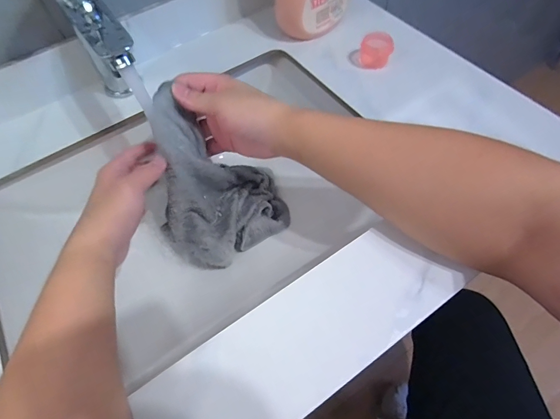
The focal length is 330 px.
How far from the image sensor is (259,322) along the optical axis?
0.301 m

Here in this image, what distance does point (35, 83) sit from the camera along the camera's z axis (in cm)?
42.7

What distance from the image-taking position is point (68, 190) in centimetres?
44.3

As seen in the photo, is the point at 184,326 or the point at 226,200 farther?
the point at 226,200

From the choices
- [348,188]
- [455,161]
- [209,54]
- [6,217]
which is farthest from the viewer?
[209,54]

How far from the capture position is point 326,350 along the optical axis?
0.950ft

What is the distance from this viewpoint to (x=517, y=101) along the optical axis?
1.355 ft

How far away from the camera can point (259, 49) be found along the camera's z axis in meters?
0.488

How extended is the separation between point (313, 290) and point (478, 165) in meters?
0.175

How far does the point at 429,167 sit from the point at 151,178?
0.873 ft

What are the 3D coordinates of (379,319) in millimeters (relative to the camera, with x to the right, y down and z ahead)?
(87, 97, 294)

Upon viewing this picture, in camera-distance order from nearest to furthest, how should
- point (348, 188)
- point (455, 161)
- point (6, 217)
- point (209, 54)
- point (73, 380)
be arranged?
point (73, 380) → point (455, 161) → point (348, 188) → point (6, 217) → point (209, 54)

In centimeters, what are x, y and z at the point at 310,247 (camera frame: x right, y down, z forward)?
(3.8, 4.8, 42.4)

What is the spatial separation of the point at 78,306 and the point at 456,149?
33.0cm

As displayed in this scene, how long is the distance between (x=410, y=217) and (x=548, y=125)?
25.3cm

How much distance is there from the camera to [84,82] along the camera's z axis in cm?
45.1

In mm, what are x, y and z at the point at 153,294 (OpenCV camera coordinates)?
(-163, 109, 426)

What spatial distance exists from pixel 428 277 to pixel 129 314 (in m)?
0.339

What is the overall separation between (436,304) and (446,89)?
28.4cm

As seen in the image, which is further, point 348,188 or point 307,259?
point 307,259

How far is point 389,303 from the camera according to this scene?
0.299 meters

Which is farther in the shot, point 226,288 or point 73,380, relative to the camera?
point 226,288

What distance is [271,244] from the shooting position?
44.6 cm
